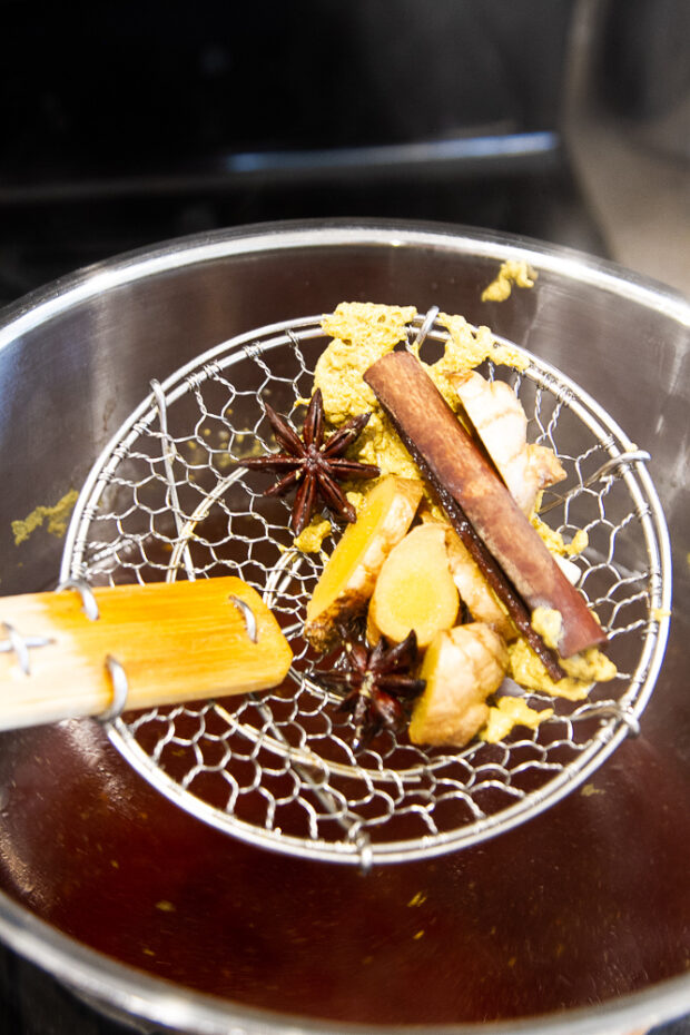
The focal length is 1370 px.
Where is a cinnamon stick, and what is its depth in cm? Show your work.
Position in the image: (482, 508)
Edge pixels: (382, 358), (578, 650)
Size in pixels = √((578 − 382)² + (650 − 358)²) = 352 px
Physical size ≈ 7.3 cm
Depth = focal length × physical size / size in pixels = 1370 × 7.3 / 352 = 28.4 cm
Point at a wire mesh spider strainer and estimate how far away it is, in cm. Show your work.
Position in the image: (297, 720)
Edge pixels: (79, 502), (636, 729)
Size in pixels = √((636 − 79)² + (729 − 502)²) = 601 px
Physical size ≈ 13.2 cm
Depth = focal length × physical size / size in pixels = 1370 × 13.2 / 601 = 30.1 cm
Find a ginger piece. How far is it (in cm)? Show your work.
Position in the image: (360, 559)
Edge pixels: (311, 641), (406, 479)
Size in pixels = √((406 − 311)² + (641 − 479)²) = 188 px
Physical size ≈ 4.0 cm
Depth = focal length × physical size / size in pixels = 1370 × 4.0 / 188 = 29.1 cm
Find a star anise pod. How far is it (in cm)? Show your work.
Position in the image: (313, 462)
Edge pixels: (303, 530), (316, 390)
Size in pixels = √((316 − 303)² + (530 − 390)²) = 141 px
Physical size ≈ 3.1 cm
Depth = focal length × physical size / size in pixels = 1370 × 3.1 / 141 = 30.1 cm
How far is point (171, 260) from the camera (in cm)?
31.8
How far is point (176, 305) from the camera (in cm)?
32.5
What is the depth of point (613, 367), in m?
0.324
